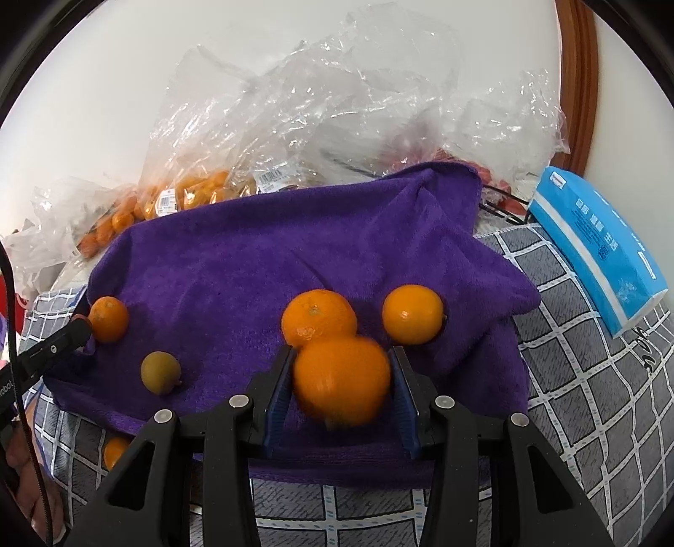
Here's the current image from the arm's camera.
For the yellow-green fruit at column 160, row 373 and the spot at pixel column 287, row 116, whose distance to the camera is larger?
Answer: spot at pixel column 287, row 116
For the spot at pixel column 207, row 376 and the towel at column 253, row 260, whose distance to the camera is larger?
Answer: towel at column 253, row 260
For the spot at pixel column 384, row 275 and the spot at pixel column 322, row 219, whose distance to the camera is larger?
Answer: spot at pixel column 322, row 219
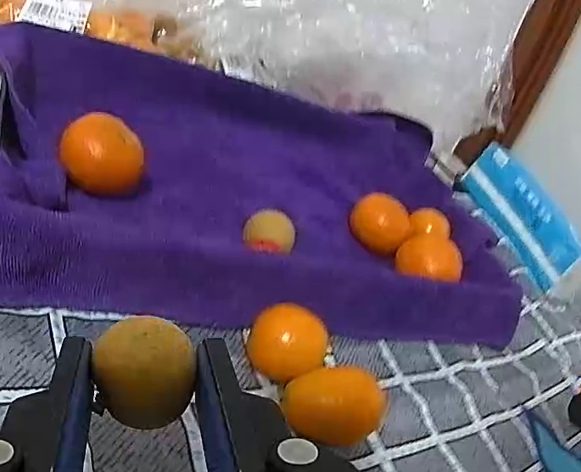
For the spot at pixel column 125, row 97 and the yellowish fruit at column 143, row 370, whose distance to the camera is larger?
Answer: spot at pixel column 125, row 97
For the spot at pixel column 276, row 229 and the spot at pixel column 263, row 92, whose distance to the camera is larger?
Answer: spot at pixel column 263, row 92
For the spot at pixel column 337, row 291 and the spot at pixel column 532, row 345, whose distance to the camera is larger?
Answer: spot at pixel column 532, row 345
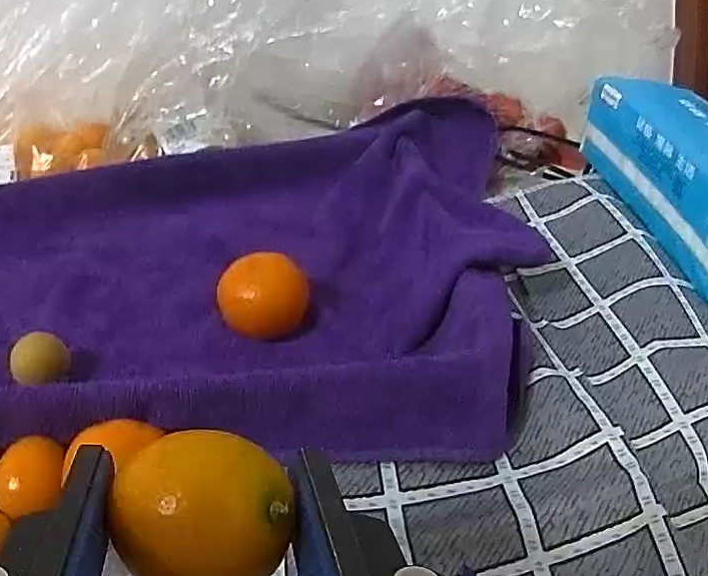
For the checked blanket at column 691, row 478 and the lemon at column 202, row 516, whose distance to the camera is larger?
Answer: checked blanket
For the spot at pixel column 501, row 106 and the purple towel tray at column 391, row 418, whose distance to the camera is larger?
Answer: spot at pixel column 501, row 106
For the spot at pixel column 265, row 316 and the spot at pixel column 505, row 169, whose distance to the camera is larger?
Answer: spot at pixel column 505, row 169
